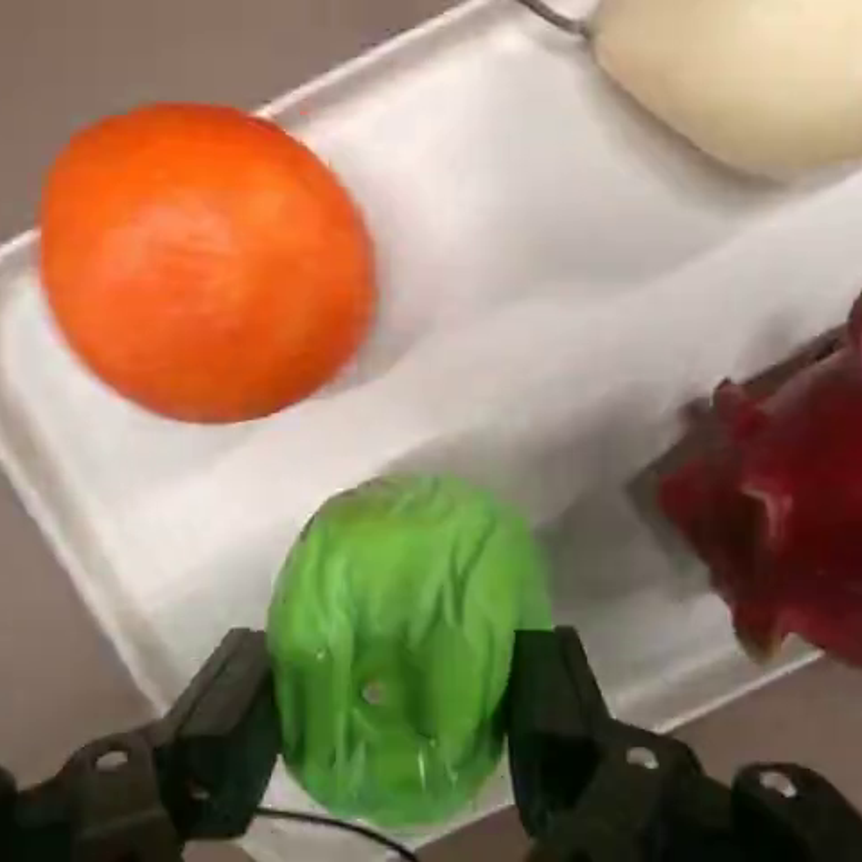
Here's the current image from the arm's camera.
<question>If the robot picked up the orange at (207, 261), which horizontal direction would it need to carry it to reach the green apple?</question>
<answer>right</answer>
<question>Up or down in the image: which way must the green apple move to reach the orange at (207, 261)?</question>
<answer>up</answer>
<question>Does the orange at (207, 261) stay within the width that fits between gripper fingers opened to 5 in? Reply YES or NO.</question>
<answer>YES</answer>
